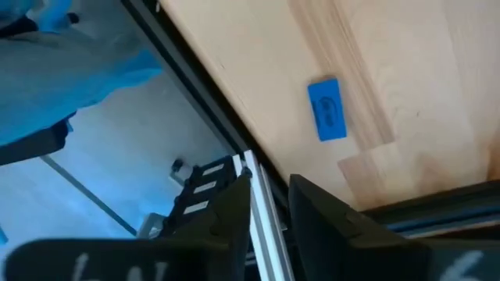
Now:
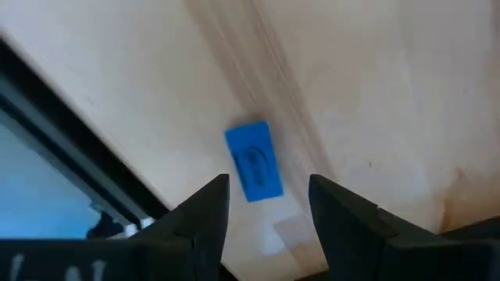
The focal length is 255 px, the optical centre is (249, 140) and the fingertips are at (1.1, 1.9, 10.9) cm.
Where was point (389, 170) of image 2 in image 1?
[435, 119]
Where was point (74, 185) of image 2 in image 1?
[205, 123]
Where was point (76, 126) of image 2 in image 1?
[210, 82]
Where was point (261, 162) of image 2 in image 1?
[332, 109]
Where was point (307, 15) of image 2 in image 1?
out of view
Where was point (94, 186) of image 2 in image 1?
[217, 124]
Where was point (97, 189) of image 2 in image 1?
[218, 127]
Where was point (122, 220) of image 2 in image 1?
[231, 151]
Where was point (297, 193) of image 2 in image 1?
[357, 136]
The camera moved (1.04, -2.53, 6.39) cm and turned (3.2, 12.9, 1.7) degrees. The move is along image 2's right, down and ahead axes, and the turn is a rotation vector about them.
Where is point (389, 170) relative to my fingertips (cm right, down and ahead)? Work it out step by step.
Match in image 1: (435, 119)
Lens distortion: small
With the camera's turn undone = (435, 119) rotated by (-3.2, -12.9, -1.7) degrees = (358, 131)
Parallax in y = 131 − 170 = -39 px
Pixels from centre = 131 − 140 = -9 px
Depth = (focal length × move down − pixels from centre × move ahead) ÷ parallax = (255 × (-2.53) − (-9) × 6.39) ÷ (-39) = (-645.15 − (-57.51)) ÷ (-39) = -587.64 ÷ (-39) = 15.1 cm
Right of the camera = (x − centre x) × depth ÷ focal length = (389 − 249) × 15.1 ÷ 255 = 8.3 cm
Down from the camera = (y − centre y) × depth ÷ focal length = (170 − 140) × 15.1 ÷ 255 = 1.8 cm
From the fingertips = (right, down, depth) − fingertips = (8.3, 1.8, 15.1) − (1.1, 1.9, 10.9) = (7.2, -0.1, 4.2) cm
Would the fingertips close on that exact spot? no
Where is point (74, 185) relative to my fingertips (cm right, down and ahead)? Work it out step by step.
Match in image 1: (205, 123)
Lens distortion: small
With the camera's turn undone = (205, 123) rotated by (-3.2, -12.9, -1.7) degrees = (142, 139)
Parallax in x = 142 − 74 = 68 px
Pixels from centre = 142 − 249 = -107 px
Depth = (focal length × move right − pixels from centre × move ahead) ÷ parallax = (255 × 1.04 − (-107) × 6.39) ÷ 68 = (265.2 − (-683.73)) ÷ 68 = 948.93 ÷ 68 = 14.0 cm
Right of the camera = (x − centre x) × depth ÷ focal length = (74 − 249) × 14.0 ÷ 255 = -9.6 cm
Down from the camera = (y − centre y) × depth ÷ focal length = (185 − 140) × 14.0 ÷ 255 = 2.5 cm
From the fingertips = (right, down, depth) − fingertips = (-9.6, 2.5, 14.0) − (1.1, 1.9, 10.9) = (-10.7, 0.6, 3.1) cm
Would the fingertips close on that exact spot? no
